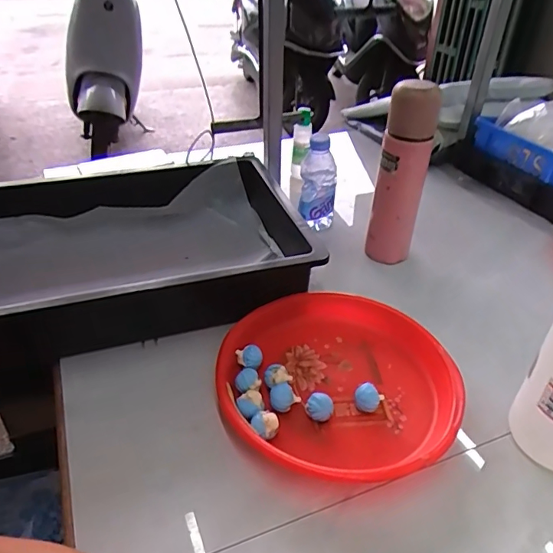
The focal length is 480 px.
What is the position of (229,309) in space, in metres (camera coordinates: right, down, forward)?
(-0.057, 0.041, 0.589)

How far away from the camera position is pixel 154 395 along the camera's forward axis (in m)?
0.527

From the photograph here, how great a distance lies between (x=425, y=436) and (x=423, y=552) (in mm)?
109

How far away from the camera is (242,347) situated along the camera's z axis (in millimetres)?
557

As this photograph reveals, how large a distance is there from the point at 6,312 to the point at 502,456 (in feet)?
1.698

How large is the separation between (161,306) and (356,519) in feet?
0.960

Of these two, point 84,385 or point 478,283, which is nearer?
point 84,385

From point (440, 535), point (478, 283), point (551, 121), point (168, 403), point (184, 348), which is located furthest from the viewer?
point (551, 121)

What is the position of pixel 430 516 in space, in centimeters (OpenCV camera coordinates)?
(13.7, 21.4, 43.0)

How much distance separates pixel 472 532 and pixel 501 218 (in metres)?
0.559

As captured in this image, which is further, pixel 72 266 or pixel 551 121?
pixel 551 121

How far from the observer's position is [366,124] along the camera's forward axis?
1146 mm

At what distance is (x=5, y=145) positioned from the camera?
241.8cm

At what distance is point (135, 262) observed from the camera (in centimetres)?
74.2

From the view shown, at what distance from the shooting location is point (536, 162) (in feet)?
2.777

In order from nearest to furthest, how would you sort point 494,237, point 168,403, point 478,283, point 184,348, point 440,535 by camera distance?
point 440,535, point 168,403, point 184,348, point 478,283, point 494,237

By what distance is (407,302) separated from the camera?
69.1 centimetres

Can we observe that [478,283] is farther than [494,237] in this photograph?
No

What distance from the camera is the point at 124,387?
0.538 meters

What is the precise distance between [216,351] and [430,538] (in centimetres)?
28.3

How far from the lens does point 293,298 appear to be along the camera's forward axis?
23.88 inches

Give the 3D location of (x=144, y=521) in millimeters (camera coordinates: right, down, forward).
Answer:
(-116, 214, 423)

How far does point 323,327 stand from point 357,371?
7.0 cm
